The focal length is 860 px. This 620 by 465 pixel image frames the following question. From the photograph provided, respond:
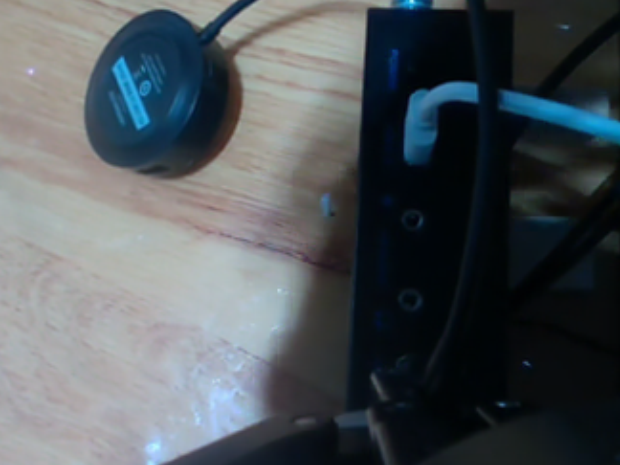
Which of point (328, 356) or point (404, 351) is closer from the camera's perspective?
point (404, 351)

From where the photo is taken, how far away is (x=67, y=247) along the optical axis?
1.091 feet

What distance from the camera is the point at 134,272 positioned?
1.078ft

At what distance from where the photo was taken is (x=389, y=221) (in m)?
0.24

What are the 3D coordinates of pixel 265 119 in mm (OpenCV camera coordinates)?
(-17, -44, 335)

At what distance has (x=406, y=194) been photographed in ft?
0.79

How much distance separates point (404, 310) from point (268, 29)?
153mm

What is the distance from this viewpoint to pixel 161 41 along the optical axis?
1.007 feet

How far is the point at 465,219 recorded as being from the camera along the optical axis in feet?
0.78

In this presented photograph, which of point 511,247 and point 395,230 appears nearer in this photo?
point 395,230

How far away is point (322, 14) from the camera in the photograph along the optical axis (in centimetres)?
34.0

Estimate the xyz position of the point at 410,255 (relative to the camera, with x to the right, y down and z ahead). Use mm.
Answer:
(27, 6, 237)

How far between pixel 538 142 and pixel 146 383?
170 mm

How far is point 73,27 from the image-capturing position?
34.8 cm

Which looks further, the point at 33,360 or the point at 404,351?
the point at 33,360

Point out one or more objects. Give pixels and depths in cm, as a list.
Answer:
- docking station (435, 194): 23.9 cm
- white plug (431, 123): 21.9 cm
- round black puck (155, 90): 30.4 cm

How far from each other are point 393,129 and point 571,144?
4.20 inches

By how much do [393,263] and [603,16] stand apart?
0.514 feet
